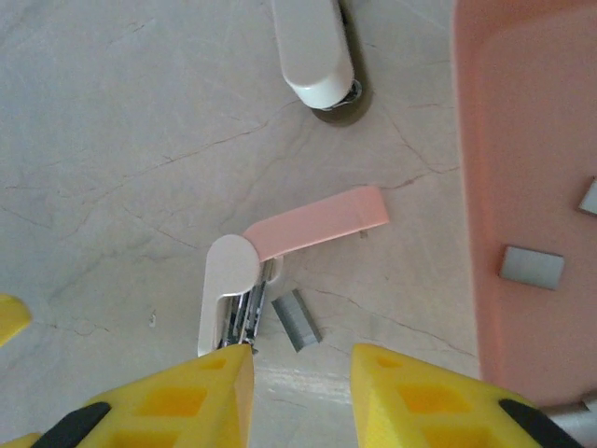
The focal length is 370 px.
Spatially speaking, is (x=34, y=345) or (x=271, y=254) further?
(x=34, y=345)

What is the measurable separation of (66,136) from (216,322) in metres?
0.169

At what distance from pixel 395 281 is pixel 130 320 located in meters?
0.159

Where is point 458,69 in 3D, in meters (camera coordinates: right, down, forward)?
(0.064, -0.061, 0.142)

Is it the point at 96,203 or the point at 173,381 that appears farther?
the point at 96,203

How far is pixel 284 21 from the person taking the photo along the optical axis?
0.433 ft

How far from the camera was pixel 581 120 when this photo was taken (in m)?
0.127

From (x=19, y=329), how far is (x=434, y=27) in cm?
23.2

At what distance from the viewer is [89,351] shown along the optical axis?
23.5 cm

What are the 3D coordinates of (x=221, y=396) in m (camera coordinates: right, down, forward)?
(-0.013, 0.031, 0.065)

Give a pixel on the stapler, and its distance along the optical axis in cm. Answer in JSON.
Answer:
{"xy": [229, 275], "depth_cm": 15.7}

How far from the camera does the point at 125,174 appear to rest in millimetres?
217

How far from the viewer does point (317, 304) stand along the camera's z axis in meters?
0.170

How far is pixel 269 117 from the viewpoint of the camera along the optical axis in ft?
0.580

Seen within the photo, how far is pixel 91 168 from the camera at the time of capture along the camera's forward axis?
228 millimetres

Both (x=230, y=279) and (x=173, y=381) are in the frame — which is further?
(x=230, y=279)

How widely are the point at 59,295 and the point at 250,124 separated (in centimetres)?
18.0

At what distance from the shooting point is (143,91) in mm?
209
